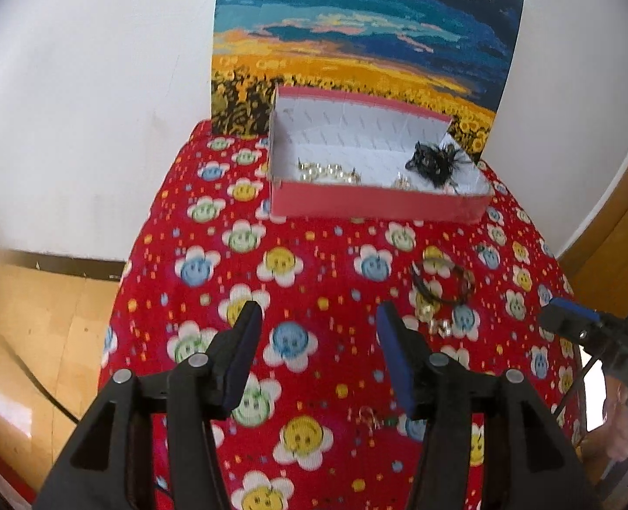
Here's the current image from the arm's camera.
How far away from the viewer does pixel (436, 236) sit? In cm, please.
28.7
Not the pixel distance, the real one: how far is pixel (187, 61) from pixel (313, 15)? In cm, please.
21.4
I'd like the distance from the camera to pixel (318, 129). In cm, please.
36.1
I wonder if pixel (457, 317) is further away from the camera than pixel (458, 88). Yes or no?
No
